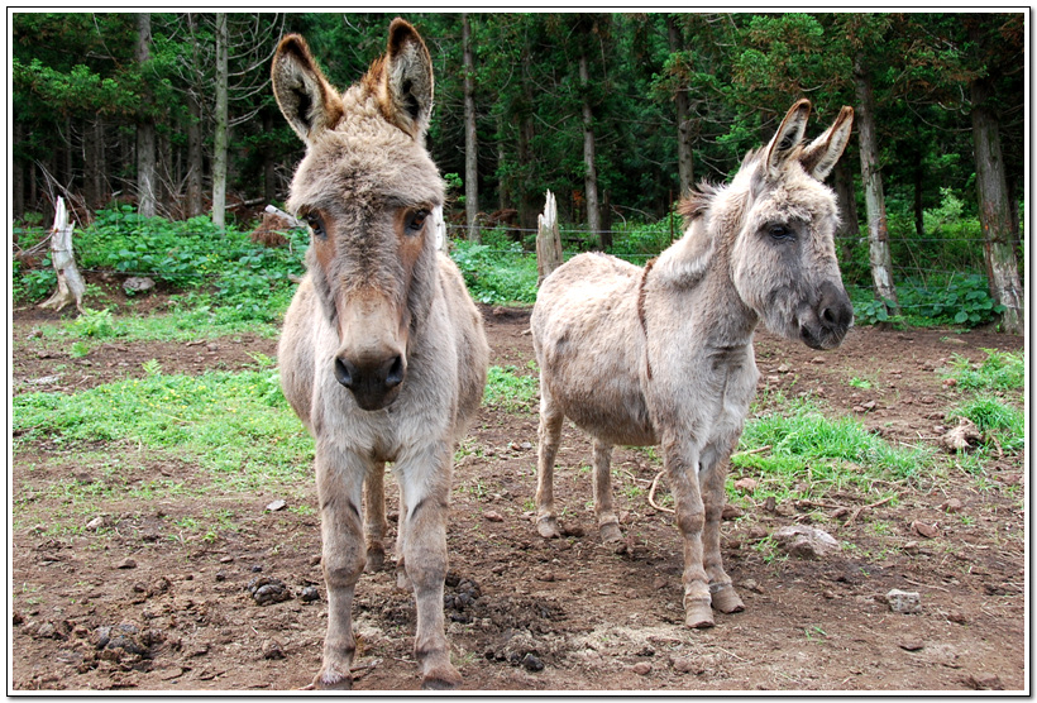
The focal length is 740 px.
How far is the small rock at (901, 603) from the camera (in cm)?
361.3
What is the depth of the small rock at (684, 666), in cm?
302.9
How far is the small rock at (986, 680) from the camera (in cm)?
287.5
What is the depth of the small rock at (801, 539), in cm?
437.9
